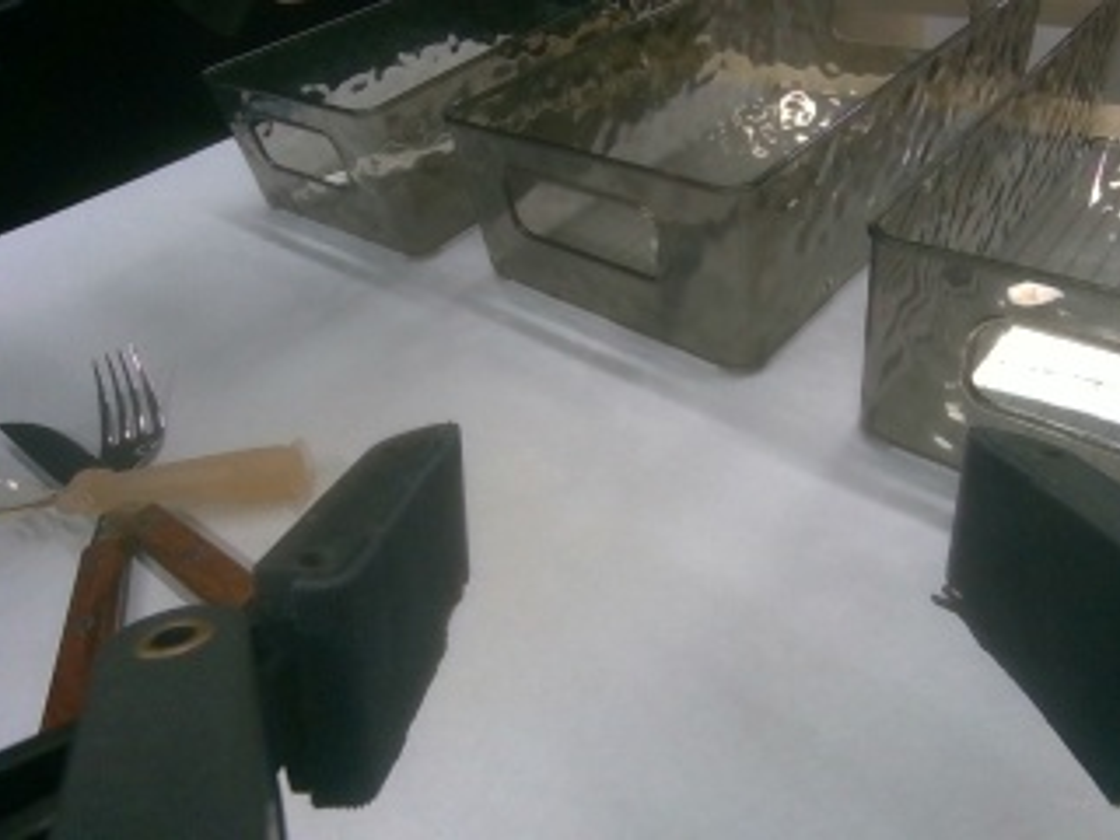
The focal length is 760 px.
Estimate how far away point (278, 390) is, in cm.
31.8
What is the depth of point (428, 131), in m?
0.354
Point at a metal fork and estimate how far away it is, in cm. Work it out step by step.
Location: (131, 418)
Endpoints: (101, 409), (160, 402)
Apparent size = √((160 - 101)² + (409 - 402)²) = 59 px
True size ≈ 2.6 cm
Depth = focal length × true size / apparent size = 760 × 2.6 / 59 = 33.5 cm
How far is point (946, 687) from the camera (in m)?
0.191
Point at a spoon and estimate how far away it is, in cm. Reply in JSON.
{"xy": [250, 477], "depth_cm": 25.8}
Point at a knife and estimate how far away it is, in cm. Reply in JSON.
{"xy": [148, 530], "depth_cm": 25.1}
